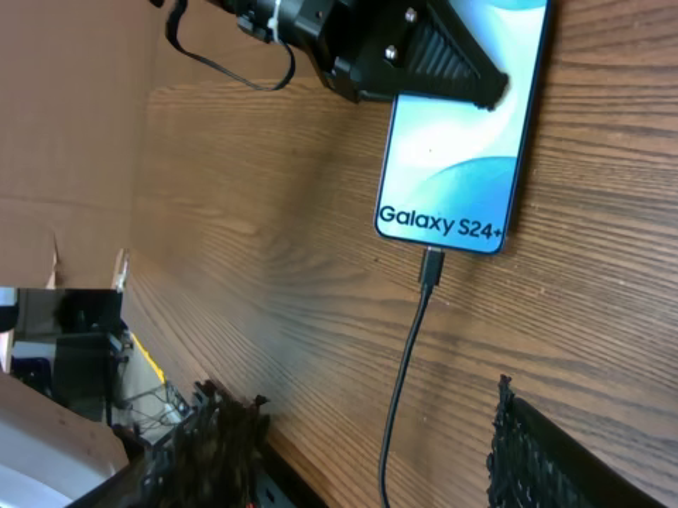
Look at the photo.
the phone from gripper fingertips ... 19.6cm.
